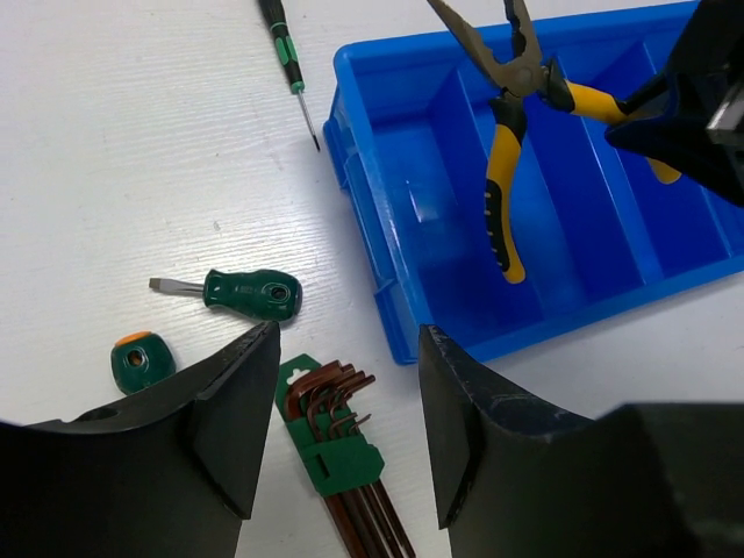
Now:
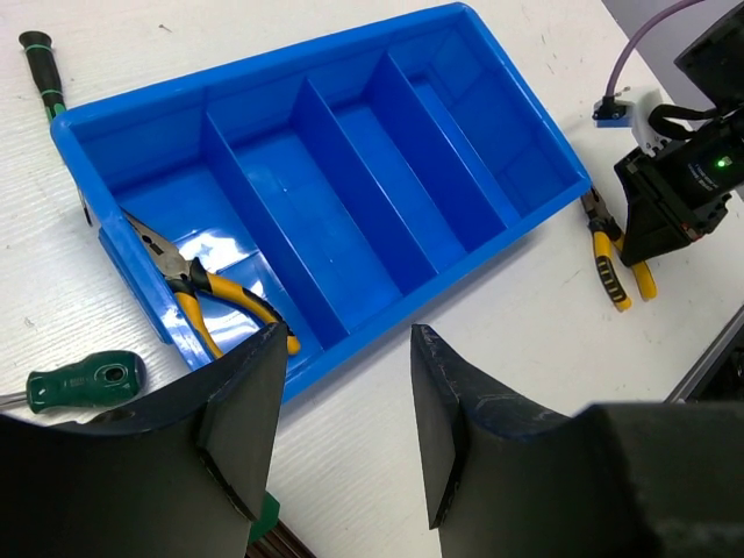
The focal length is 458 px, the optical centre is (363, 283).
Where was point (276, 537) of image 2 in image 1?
[372, 493]
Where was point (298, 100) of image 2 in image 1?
hidden
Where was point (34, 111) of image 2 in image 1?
[266, 39]
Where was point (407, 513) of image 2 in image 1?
hidden
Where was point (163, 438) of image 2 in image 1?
on the gripper
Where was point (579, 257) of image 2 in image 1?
out of view
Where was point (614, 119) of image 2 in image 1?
out of view
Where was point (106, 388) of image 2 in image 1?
[267, 304]
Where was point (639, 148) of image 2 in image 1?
out of view
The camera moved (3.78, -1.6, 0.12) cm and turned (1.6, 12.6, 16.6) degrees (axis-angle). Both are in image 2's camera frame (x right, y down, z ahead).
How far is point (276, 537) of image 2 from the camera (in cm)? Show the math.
In image 1: (372, 493)
Lens distortion: small
Without the rotation = (372, 493) rotated by (-1.6, -12.6, -16.6) degrees = (334, 513)
Disparity in x = 334 − 276 = 58 px
Pixels from centre = 334 − 363 = -29 px
Depth = (focal length × move right − pixels from centre × move ahead) / disparity = (458 × 3.78 − (-29) × 0.12) / 58 = (1731.24 − (-3.48)) / 58 = 1734.72 / 58 = 29.9 cm
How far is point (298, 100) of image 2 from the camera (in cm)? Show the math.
In image 1: hidden, so can't triangulate
Depth ≈ 35.9 cm
